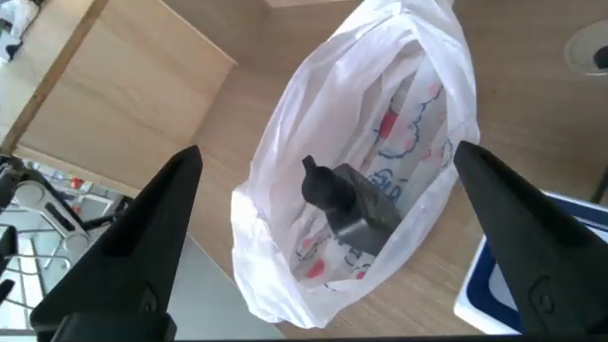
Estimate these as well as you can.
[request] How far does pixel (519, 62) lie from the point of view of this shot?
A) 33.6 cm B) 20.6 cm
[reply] A) 33.6 cm
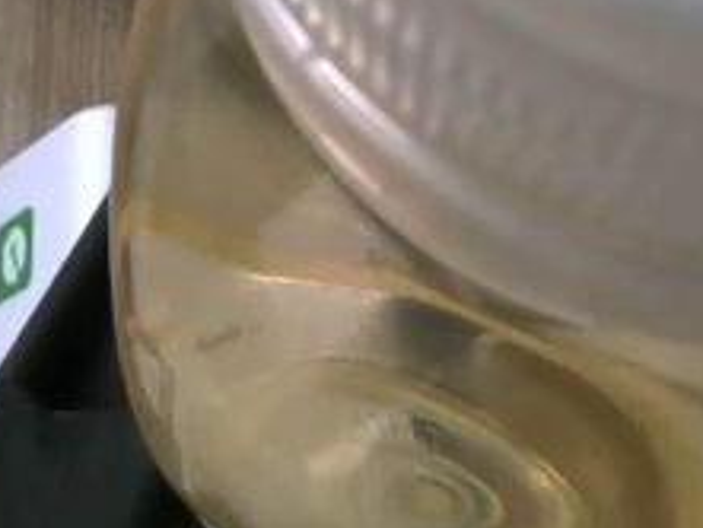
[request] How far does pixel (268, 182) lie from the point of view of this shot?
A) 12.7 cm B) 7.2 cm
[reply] B) 7.2 cm
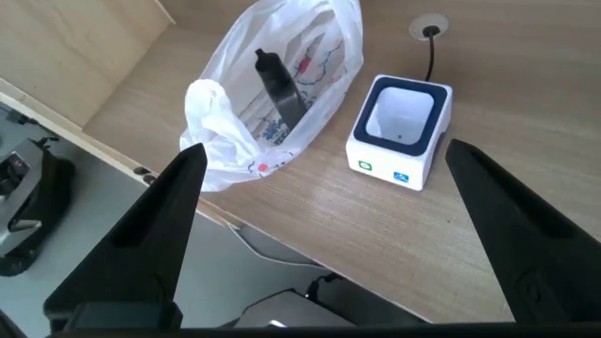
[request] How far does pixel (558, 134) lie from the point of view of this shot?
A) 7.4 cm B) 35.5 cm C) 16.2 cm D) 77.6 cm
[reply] B) 35.5 cm
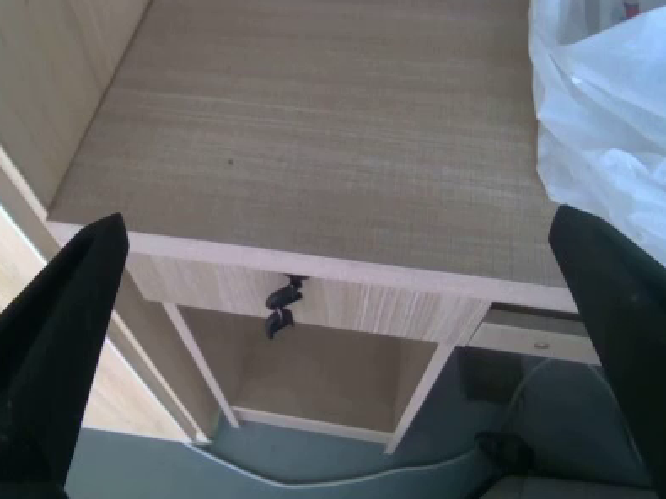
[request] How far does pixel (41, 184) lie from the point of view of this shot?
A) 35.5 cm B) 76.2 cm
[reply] A) 35.5 cm
